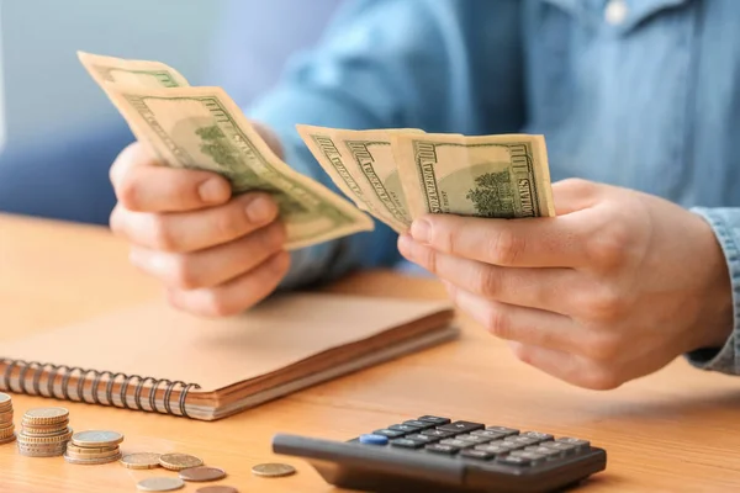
1. Which is farther out, the hundred dollar bill @ (230, 154) or the gold coin @ (91, 460)?
The hundred dollar bill.
2. Whats the length of the silver coin @ (96, 438)
A rough figure will do.
~21mm.
3. how long is the pile of coin @ (94, 448) actually, not in the image
A rough figure will do.
~25mm.
4. So how long's the gold coin @ (91, 460)? A rough figure will do.
~23mm.
5. Give the 3D distance separating the gold coin @ (91, 460) and the silver coin @ (96, 438). A rough figure will do.
~15mm.
